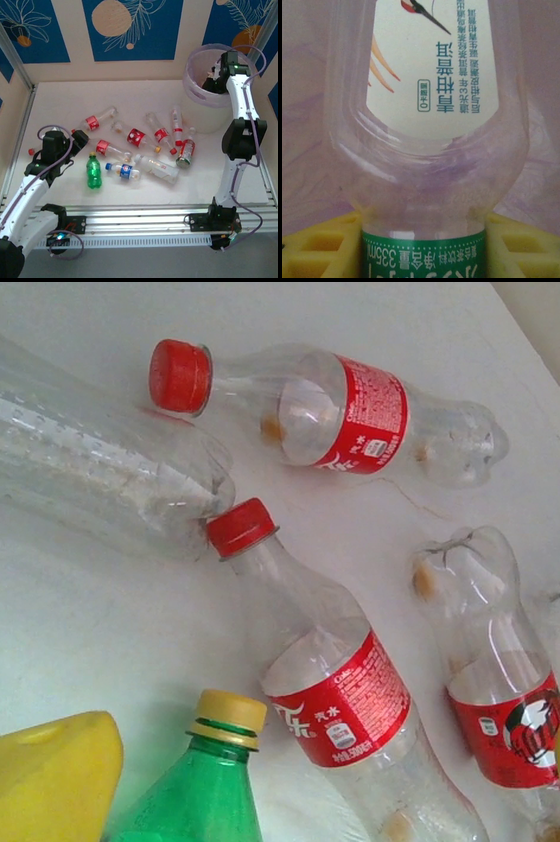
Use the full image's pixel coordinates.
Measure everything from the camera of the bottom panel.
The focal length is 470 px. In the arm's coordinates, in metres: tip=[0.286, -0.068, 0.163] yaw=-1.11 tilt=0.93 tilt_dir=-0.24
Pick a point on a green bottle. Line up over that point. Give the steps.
Green bottle: pixel (201, 799)
Spot straight below the gripper: (120, 696)
Gap right in the picture ≈ 0.020 m
Gap up in the picture ≈ -0.037 m
Picture right, in the arm's axes = (cos(yaw), sin(yaw)) = (cos(-1.11), sin(-1.11)) = (0.445, -0.896)
Picture up, in the arm's axes = (-sin(yaw), cos(yaw)) = (0.896, 0.445)
Move = gap right × picture right + gap up × picture up = 0.020 × (0.445, -0.896) + (-0.037) × (0.896, 0.445) = (-0.024, -0.034) m
Goal = tip + move = (0.286, -0.068) + (-0.024, -0.034) = (0.262, -0.102) m
Length of the move = √((-0.024)² + (-0.034)²) = 0.042 m
Already lined up (within 0.02 m)? 0.042 ≥ 0.02, so no
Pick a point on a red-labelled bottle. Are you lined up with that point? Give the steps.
Red-labelled bottle: pixel (336, 692)
Spot straight below the gripper: (120, 696)
Gap right in the picture ≈ 0.074 m
Gap up in the picture ≈ 0.001 m
Picture right, in the arm's axes = (cos(yaw), sin(yaw)) = (cos(-1.11), sin(-1.11)) = (0.445, -0.896)
Picture up, in the arm's axes = (-sin(yaw), cos(yaw)) = (0.896, 0.445)
Move = gap right × picture right + gap up × picture up = 0.074 × (0.445, -0.896) + 0.001 × (0.896, 0.445) = (0.034, -0.066) m
Goal = tip + move = (0.286, -0.068) + (0.034, -0.066) = (0.320, -0.134) m
Length of the move = √(0.034² + (-0.066)²) = 0.074 m
Lined up (within 0.02 m)? 0.074 ≥ 0.02, so no
